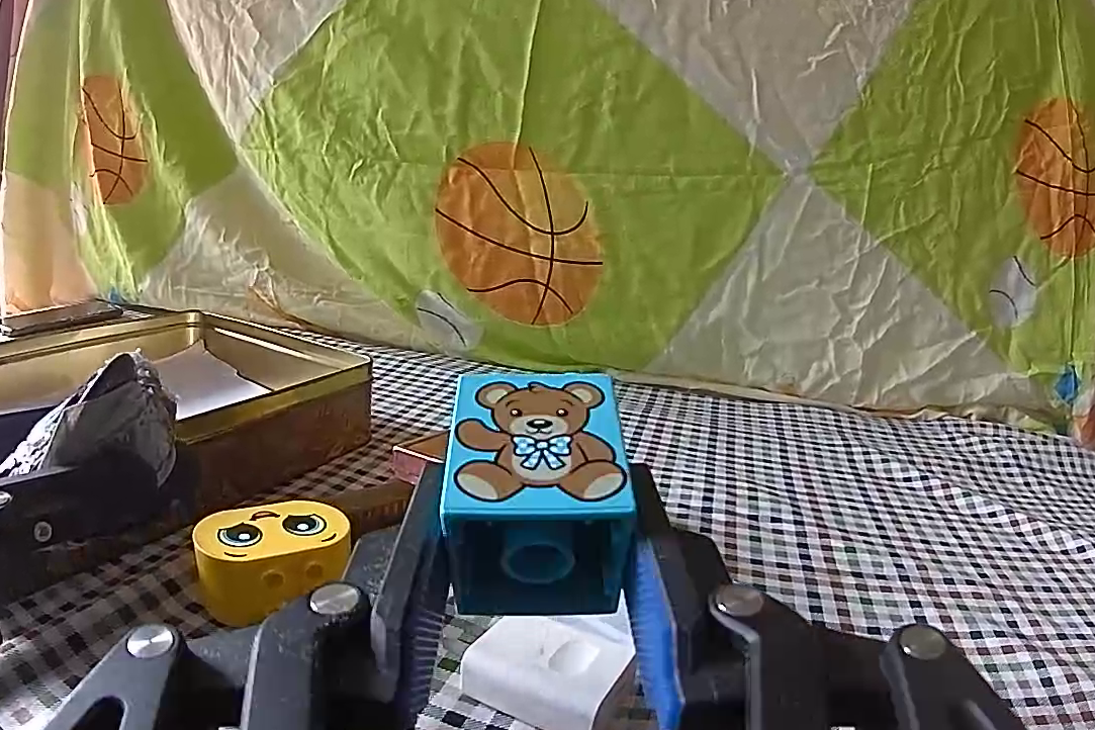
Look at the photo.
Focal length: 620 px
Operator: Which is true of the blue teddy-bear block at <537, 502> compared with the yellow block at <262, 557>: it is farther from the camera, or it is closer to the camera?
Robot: closer
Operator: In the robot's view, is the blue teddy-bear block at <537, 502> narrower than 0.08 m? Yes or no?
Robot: yes
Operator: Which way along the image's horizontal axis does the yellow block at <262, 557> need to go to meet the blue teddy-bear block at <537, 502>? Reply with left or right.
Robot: right
